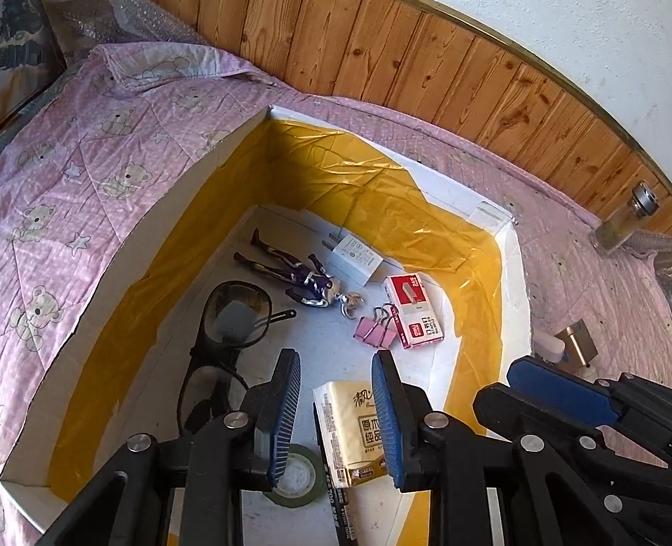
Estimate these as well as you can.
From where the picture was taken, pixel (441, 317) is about 31 centimetres away.
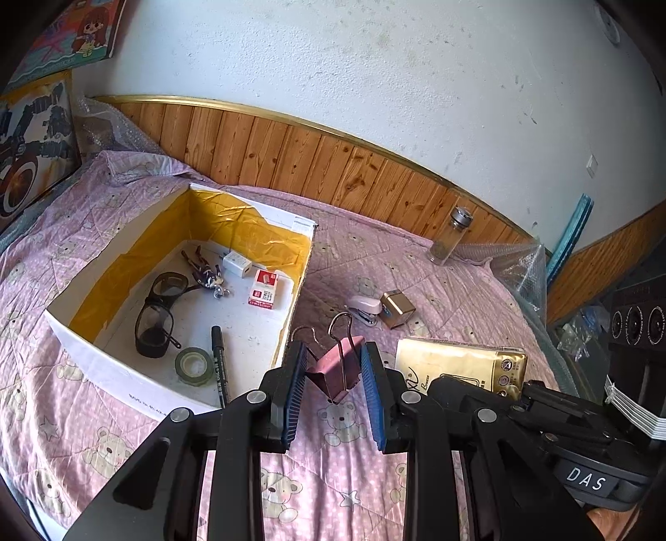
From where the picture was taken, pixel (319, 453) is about 24 centimetres away.
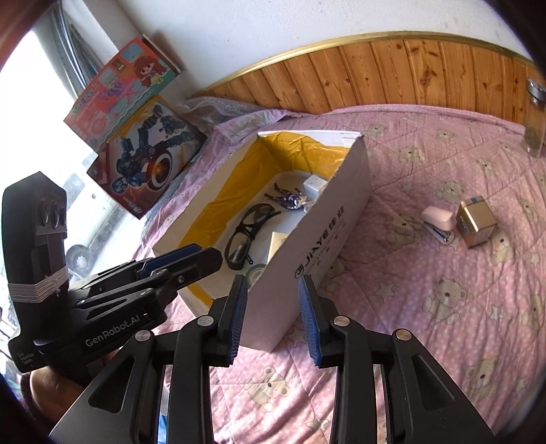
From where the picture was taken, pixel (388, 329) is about 20 centimetres away.
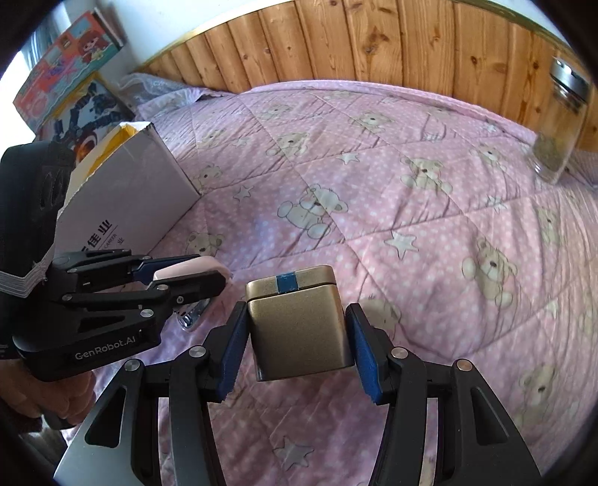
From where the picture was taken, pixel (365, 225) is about 19 centimetres away.
